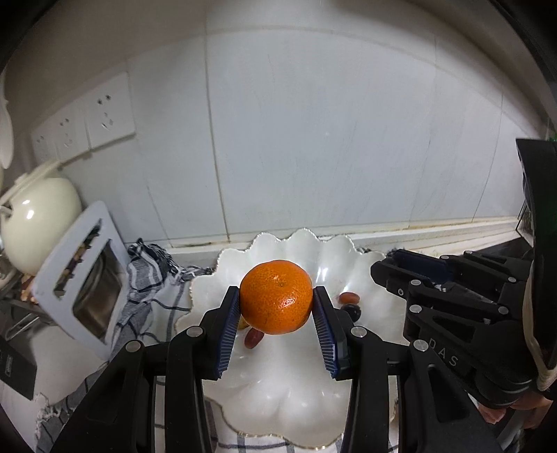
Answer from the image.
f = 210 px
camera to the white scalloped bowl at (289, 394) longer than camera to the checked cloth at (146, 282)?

nope

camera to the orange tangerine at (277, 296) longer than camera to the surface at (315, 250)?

nope

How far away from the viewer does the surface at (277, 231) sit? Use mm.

About 341 mm from the camera.

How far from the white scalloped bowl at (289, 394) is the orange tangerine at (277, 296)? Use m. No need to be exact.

It comes to 0.17 m.

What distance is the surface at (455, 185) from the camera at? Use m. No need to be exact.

Approximately 0.31 m.

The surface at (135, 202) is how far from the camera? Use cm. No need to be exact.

Somewhere near 28 cm.

